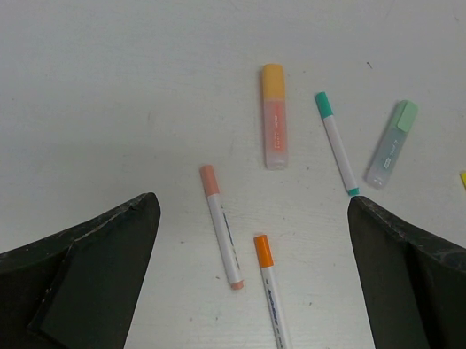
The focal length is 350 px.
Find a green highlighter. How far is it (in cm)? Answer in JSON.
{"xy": [404, 116], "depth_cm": 40.6}
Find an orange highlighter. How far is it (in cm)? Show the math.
Location: (272, 76)
Opposite edges: (272, 64), (276, 169)
Apparent size = sqrt((276 - 272)**2 + (169 - 64)**2) = 105 px
Real size ~ 11.8 cm
Distance = focal length * real size / apparent size = 350 * 11.8 / 105 = 39.3 cm
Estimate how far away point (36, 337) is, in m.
0.07
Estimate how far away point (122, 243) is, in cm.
11.3
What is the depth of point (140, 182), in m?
0.34
